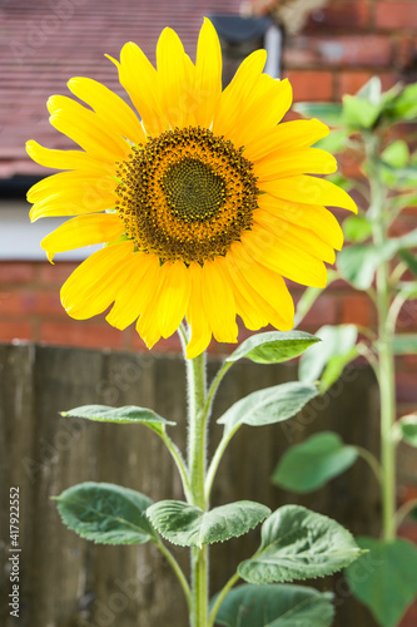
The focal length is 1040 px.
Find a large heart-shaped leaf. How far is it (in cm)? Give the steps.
Position in the image: (204, 522)
Edges: (152, 523), (269, 513)
Size in pixels = √((269 - 152)² + (523 - 513)²) = 117 px
Real size ≈ 8.8 cm
Depth = focal length · real size / size in pixels = 1040 · 8.8 / 117 = 78.2 cm
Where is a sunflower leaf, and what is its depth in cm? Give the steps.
Position in the image: (298, 547)
Edges: (241, 562), (351, 536)
Size in pixels = √((351 - 241)² + (562 - 536)²) = 113 px
Real size ≈ 9.5 cm
Depth = focal length · real size / size in pixels = 1040 · 9.5 / 113 = 87.4 cm
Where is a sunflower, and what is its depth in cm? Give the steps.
Position in the image: (187, 196)
Edges: (74, 78), (292, 324)
Size in pixels = √((292 - 74)² + (324 - 78)²) = 329 px
Real size ≈ 25.4 cm
Depth = focal length · real size / size in pixels = 1040 · 25.4 / 329 = 80.3 cm
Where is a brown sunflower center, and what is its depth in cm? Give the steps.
Position in the image: (187, 194)
Edges: (117, 206), (256, 184)
Size in pixels = √((256 - 117)² + (206 - 184)²) = 141 px
Real size ≈ 11.0 cm
Depth = focal length · real size / size in pixels = 1040 · 11.0 / 141 = 81.1 cm
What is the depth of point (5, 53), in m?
2.202
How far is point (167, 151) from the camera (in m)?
0.811
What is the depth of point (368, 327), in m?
1.849
